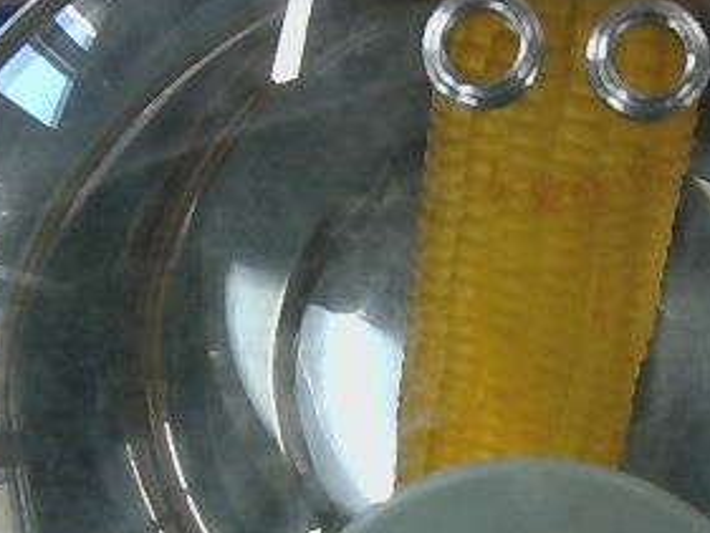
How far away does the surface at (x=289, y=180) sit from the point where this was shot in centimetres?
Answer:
approx. 24.2 cm
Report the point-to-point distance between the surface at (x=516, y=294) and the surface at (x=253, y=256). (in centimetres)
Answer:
approx. 6.0 cm
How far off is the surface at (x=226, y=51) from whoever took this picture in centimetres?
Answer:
approx. 19.8 cm
